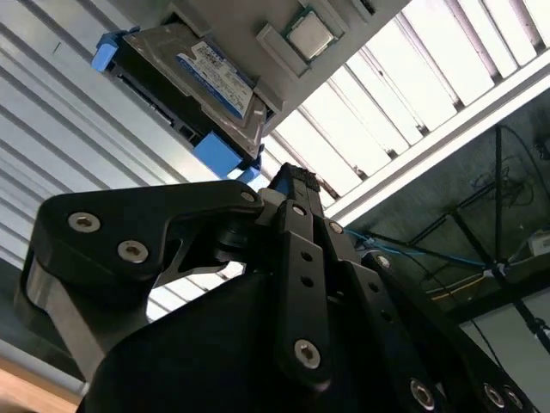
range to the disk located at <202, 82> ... 23 centimetres.
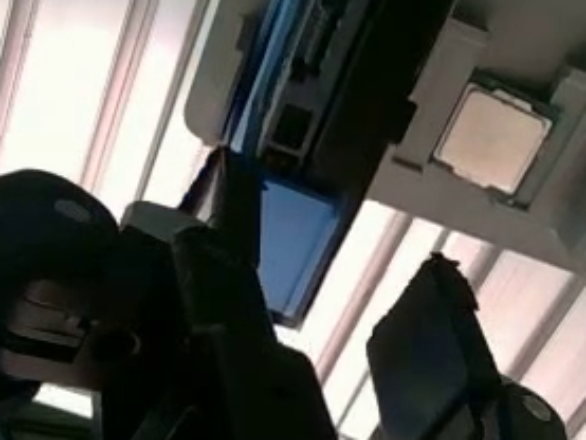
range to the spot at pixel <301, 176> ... 16 centimetres.
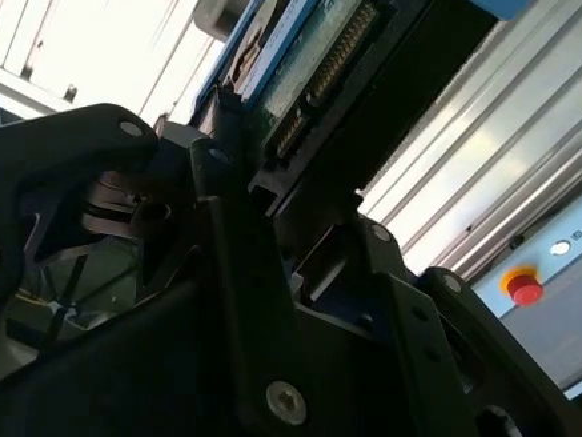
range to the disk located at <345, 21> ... 11 centimetres.
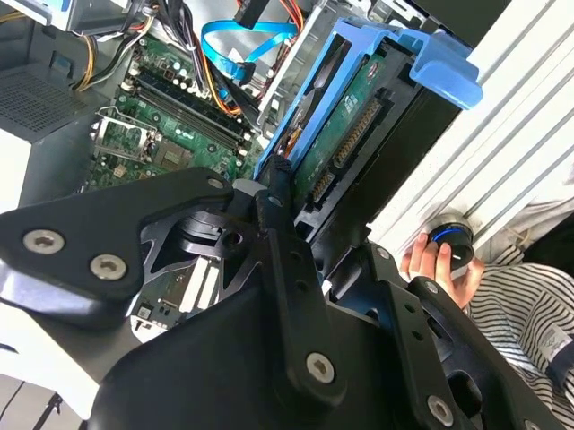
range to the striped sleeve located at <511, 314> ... 76 centimetres.
